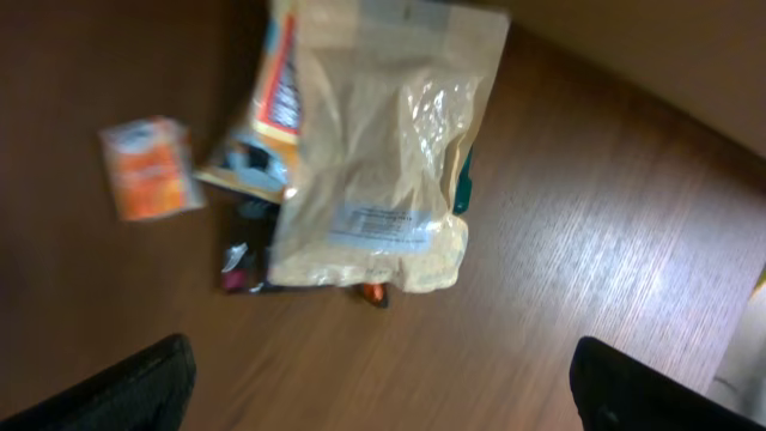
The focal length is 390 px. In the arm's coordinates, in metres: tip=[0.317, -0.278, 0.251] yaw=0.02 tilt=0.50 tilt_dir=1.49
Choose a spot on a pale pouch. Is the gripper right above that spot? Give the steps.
Pale pouch: pixel (397, 59)
Going straight down, the gripper lands at: (366, 275)
Gap right in the picture ≈ 0.025 m
Gap up in the picture ≈ 0.176 m
Picture right, in the arm's axes = (cos(yaw), sin(yaw)) = (cos(0.02), sin(0.02)) = (1.000, 0.020)
Picture up, in the arm's axes = (-sin(yaw), cos(yaw)) = (-0.020, 1.000)
Move = gap right × picture right + gap up × picture up = 0.025 × (1.000, 0.020) + 0.176 × (-0.020, 1.000) = (0.021, 0.176) m
Target = tip + move = (0.317, -0.278) + (0.021, 0.176) = (0.338, -0.102) m
Distance to move = √(0.021² + 0.176²) = 0.177 m
Lined up (within 0.02 m)? 0.177 ≥ 0.02, so no
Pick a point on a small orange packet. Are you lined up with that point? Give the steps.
Small orange packet: pixel (156, 187)
Going straight down, the gripper lands at: (366, 275)
Gap right in the picture ≈ -0.191 m
Gap up in the picture ≈ 0.075 m
Picture right, in the arm's axes = (cos(yaw), sin(yaw)) = (cos(0.02), sin(0.02)) = (1.000, 0.020)
Picture up, in the arm's axes = (-sin(yaw), cos(yaw)) = (-0.020, 1.000)
Move = gap right × picture right + gap up × picture up = -0.191 × (1.000, 0.020) + 0.075 × (-0.020, 1.000) = (-0.193, 0.071) m
Target = tip + move = (0.317, -0.278) + (-0.193, 0.071) = (0.124, -0.207) m
Distance to move = √((-0.193)² + 0.071²) = 0.206 m
Lined up (within 0.02 m)? 0.206 ≥ 0.02, so no
